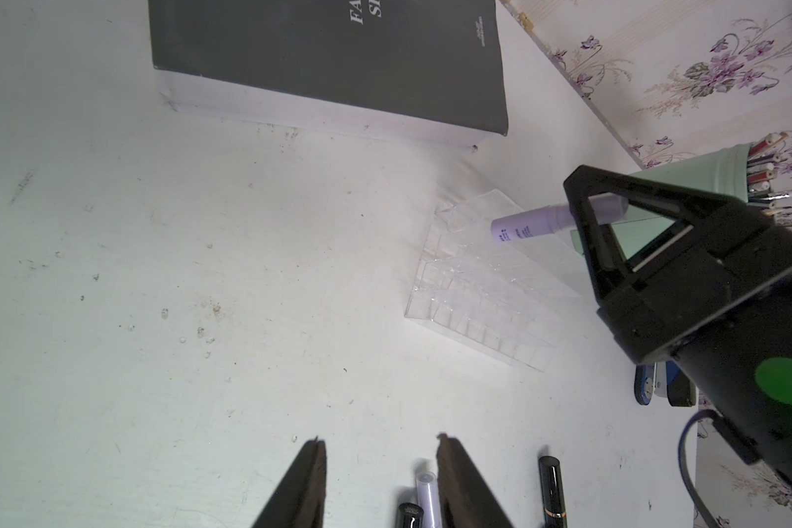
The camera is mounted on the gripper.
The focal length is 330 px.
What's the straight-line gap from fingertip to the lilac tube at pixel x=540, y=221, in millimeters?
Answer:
184 millimeters.
